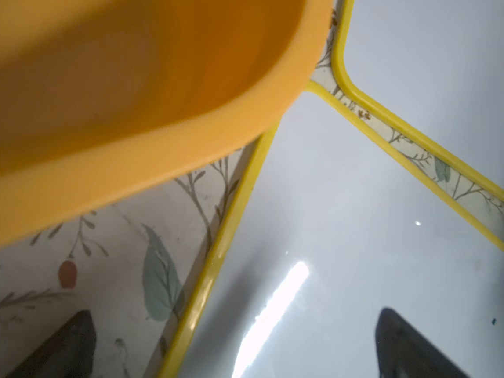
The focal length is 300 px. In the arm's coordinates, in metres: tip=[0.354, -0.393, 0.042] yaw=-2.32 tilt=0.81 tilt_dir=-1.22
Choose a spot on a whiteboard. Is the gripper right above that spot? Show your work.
Whiteboard: at (451, 57)
Spot straight below the gripper: (206, 308)
Error right in the image ~ 0.194 m
Error up in the image ~ 0.148 m
Image right, in the arm's axes = (cos(yaw), sin(yaw)) = (cos(-2.32), sin(-2.32)) = (-0.681, -0.732)
Image up, in the arm's axes = (-sin(yaw), cos(yaw)) = (0.732, -0.681)
Move = error right * image right + error up * image up = 0.194 * (-0.681, -0.732) + 0.148 * (0.732, -0.681) = (-0.024, -0.243) m
Goal = tip + move = (0.354, -0.393) + (-0.024, -0.243) = (0.330, -0.636) m
Distance to move = sqrt((-0.024)**2 + (-0.243)**2) = 0.244 m
Lined up (within 0.02 m)? 0.244 >= 0.02, so no
